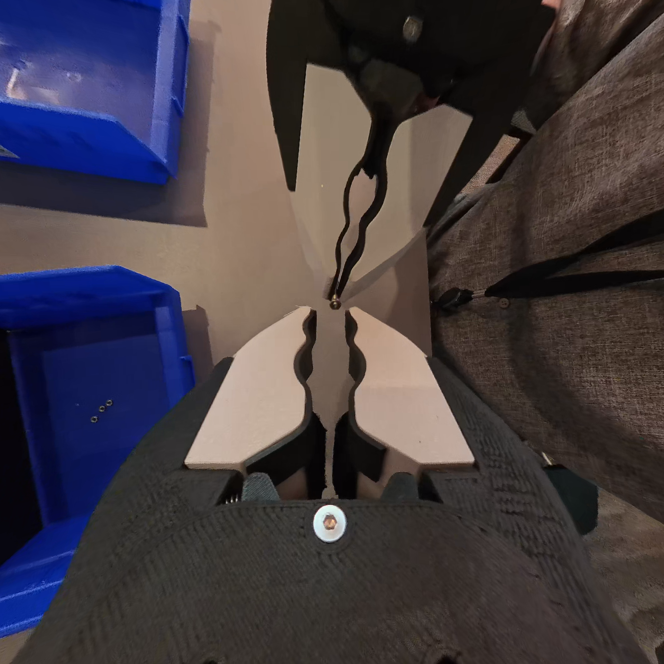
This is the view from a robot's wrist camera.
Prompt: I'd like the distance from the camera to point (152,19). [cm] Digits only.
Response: 28.7

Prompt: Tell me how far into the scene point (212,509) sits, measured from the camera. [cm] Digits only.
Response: 5.2

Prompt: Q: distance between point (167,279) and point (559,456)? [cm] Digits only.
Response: 41.7

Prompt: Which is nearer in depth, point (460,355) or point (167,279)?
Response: point (167,279)

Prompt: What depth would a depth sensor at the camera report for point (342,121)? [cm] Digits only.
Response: 10.4

